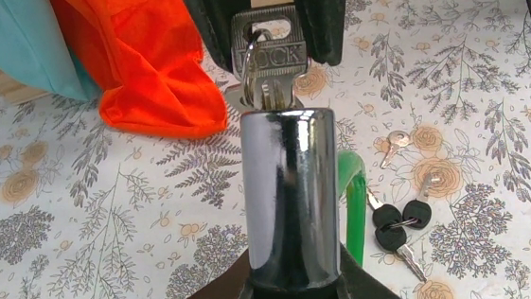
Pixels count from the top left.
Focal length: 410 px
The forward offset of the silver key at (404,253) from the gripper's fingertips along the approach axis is 3.4 inches.
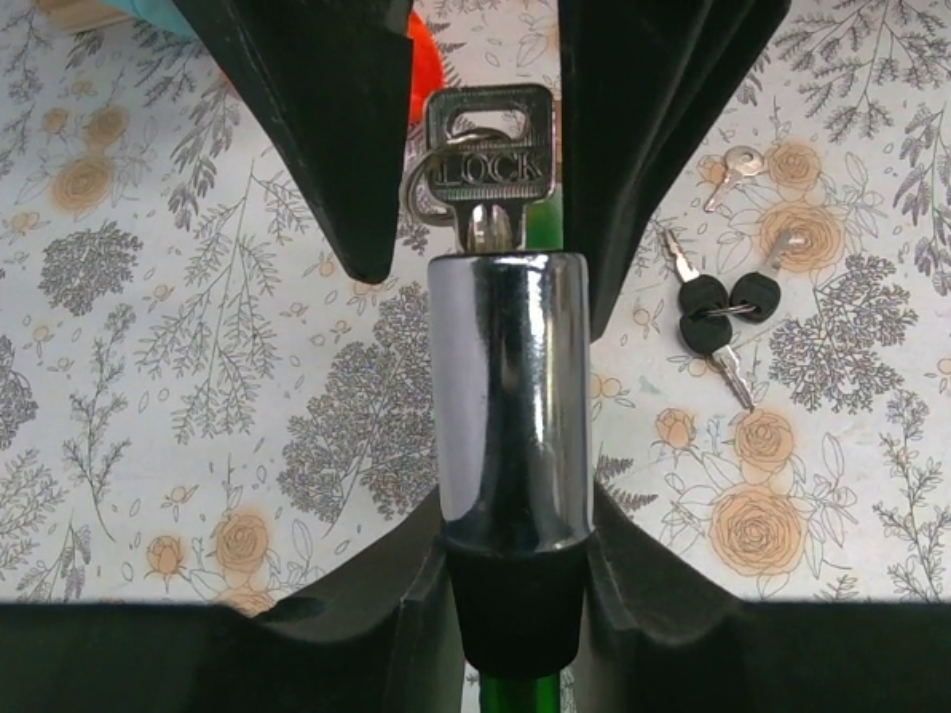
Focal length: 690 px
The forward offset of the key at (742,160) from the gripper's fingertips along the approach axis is 9.4 inches.
